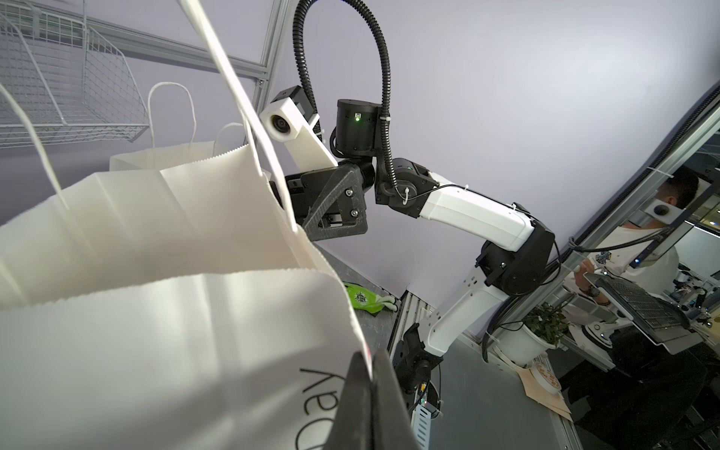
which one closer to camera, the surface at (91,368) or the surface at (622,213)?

the surface at (91,368)

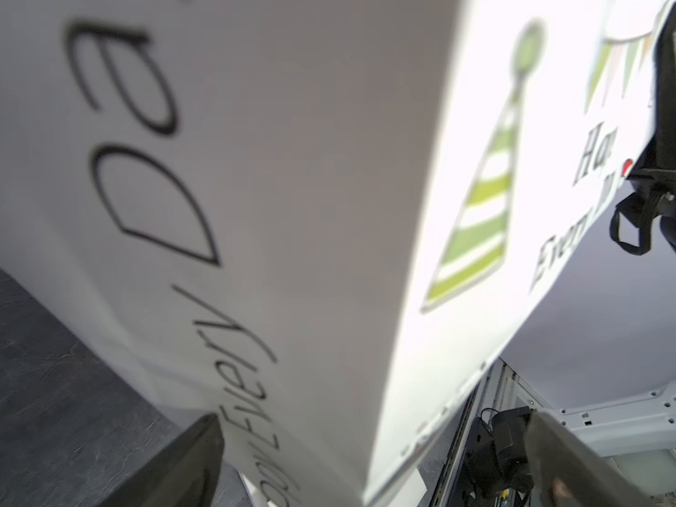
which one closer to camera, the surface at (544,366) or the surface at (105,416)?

the surface at (105,416)

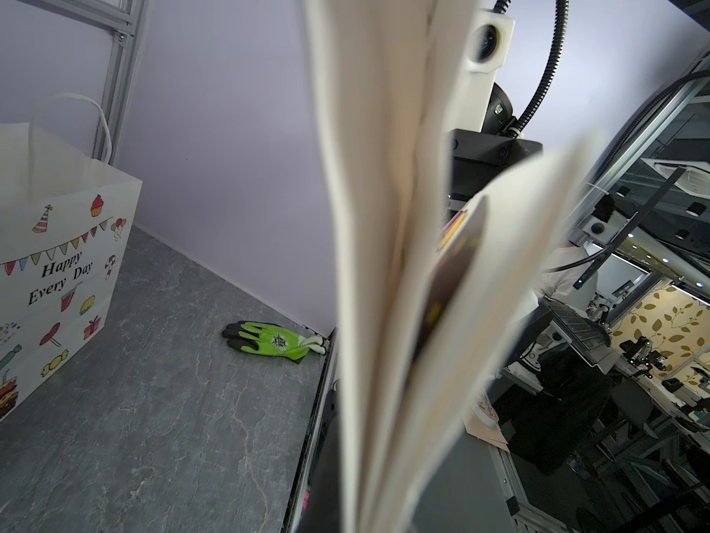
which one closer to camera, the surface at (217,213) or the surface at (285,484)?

the surface at (285,484)

